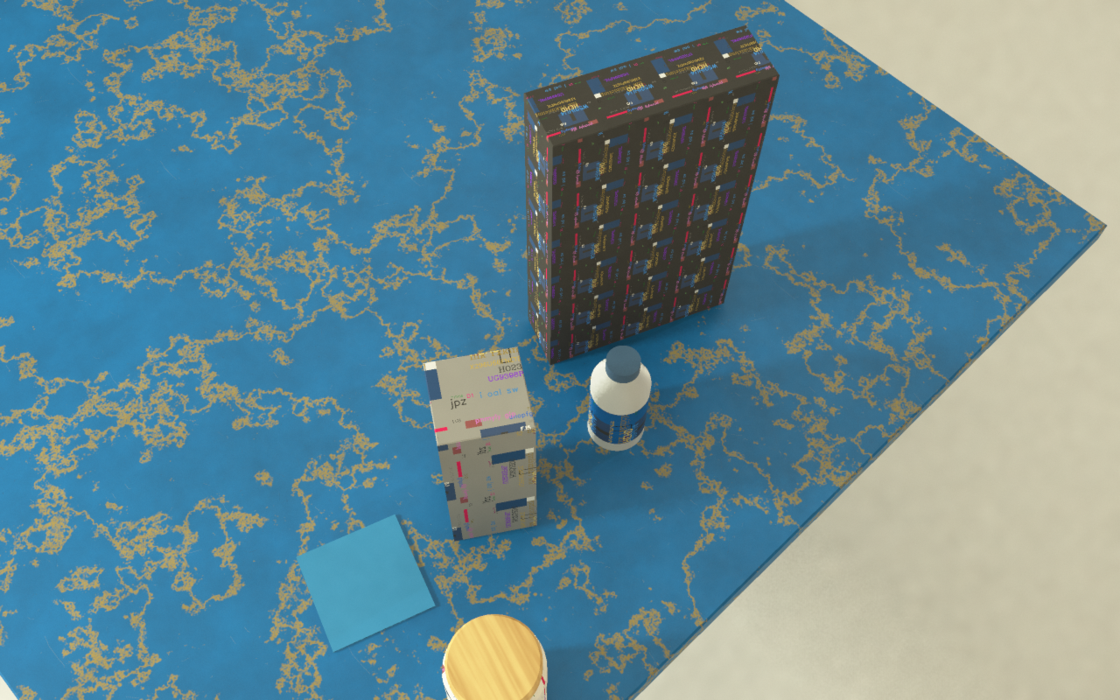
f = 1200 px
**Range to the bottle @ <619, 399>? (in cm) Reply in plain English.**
The range from the camera to the bottle @ <619, 399> is 103.0 centimeters.

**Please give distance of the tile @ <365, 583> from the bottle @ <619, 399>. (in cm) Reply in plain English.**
A string stretched from the tile @ <365, 583> to the bottle @ <619, 399> would measure 27.3 centimeters.

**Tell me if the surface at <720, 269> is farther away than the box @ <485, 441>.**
Yep

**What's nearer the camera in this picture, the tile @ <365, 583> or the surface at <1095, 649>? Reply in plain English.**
Measured from the camera, the closer of the tile @ <365, 583> and the surface at <1095, 649> is the tile @ <365, 583>.

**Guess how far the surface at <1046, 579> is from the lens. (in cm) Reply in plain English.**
From the lens, the surface at <1046, 579> is about 175.9 centimeters away.

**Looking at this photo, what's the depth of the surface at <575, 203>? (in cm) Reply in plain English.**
As far as I can tell, the surface at <575, 203> is 94.3 centimeters from the camera.

